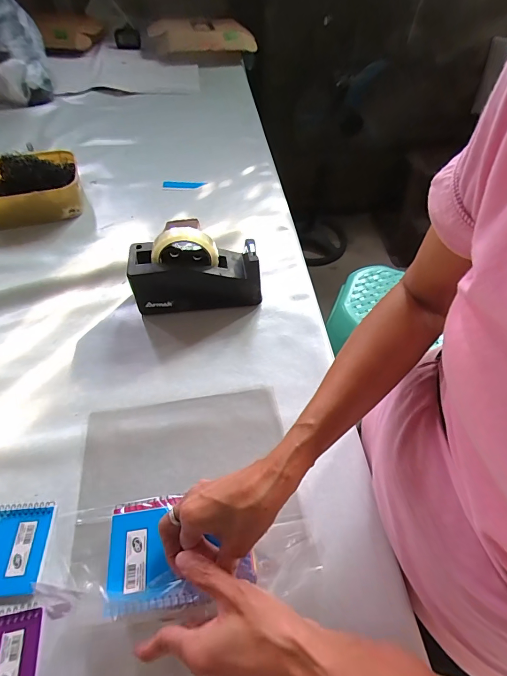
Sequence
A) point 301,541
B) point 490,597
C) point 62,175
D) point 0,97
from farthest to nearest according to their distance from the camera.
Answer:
point 0,97, point 62,175, point 301,541, point 490,597

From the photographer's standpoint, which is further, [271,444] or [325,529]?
[271,444]

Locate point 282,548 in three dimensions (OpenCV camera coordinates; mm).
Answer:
(32, 233, 392)

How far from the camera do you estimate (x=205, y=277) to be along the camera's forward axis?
1.784 feet

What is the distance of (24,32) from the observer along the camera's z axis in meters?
1.080

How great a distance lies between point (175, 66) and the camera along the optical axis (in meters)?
1.325

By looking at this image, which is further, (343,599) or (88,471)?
(88,471)

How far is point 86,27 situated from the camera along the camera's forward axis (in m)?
1.404

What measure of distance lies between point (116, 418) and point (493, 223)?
455 mm

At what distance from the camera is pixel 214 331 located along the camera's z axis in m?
0.576

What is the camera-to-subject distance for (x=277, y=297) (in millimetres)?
612

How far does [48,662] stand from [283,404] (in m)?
0.353

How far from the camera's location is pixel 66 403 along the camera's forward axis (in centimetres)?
49.1

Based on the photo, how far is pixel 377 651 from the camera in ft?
0.733

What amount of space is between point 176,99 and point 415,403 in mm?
1272

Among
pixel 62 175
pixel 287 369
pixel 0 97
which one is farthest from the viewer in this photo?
pixel 0 97

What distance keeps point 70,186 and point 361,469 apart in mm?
738

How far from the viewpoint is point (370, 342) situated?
324mm

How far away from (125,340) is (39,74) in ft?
3.594

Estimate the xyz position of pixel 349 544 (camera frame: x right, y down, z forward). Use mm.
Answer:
(106, 228, 391)

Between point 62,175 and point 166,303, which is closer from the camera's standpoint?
point 166,303

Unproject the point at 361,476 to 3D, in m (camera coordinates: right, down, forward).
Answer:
(0.132, 0.169, 0.433)

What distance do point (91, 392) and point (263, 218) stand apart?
0.491 meters
